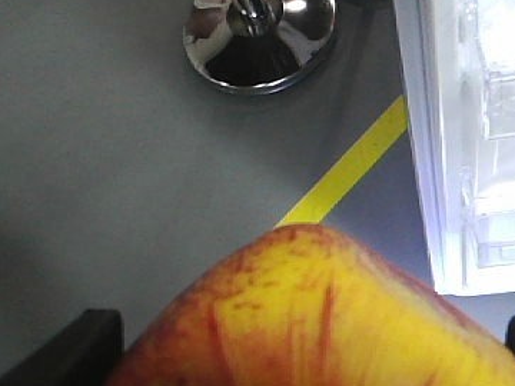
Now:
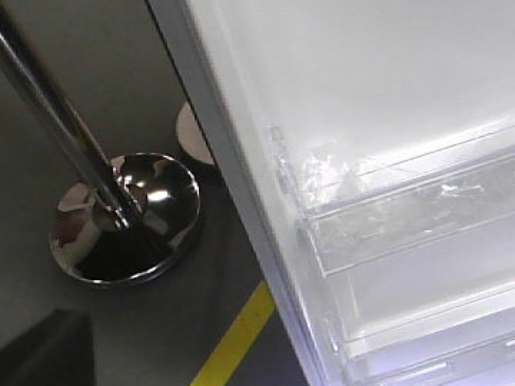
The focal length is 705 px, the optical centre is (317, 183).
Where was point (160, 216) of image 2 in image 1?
[294, 28]
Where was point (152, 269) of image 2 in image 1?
[278, 81]
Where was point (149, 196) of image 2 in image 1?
[285, 5]
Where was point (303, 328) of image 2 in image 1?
[436, 178]
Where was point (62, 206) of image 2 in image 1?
[198, 2]
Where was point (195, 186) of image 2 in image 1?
[331, 1]
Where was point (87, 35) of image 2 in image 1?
out of view
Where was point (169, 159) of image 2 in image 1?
out of view
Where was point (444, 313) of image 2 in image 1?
out of view
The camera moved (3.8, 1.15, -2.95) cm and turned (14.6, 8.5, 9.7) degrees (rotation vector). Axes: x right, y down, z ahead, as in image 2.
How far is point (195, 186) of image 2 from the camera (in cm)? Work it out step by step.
Match in image 1: (331, 1)
Lens distortion: small
Corrected for the turn = (331, 1) rotated by (-14.6, -8.5, -9.7) degrees = (212, 192)
Shift in x = 212 − 195 = 17 px
Pixels from centre = 212 − 317 = -105 px
Depth = (focal length × move right − pixels from centre × move ahead) ÷ shift = (705 × 3.8 − (-105) × (-2.95)) ÷ 17 = (2679 − 309.75) ÷ 17 = 2369.25 ÷ 17 = 139.4 cm
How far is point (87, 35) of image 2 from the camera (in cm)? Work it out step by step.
Match in image 1: out of view, so can't triangulate
Estimated depth ≈ 182.8 cm
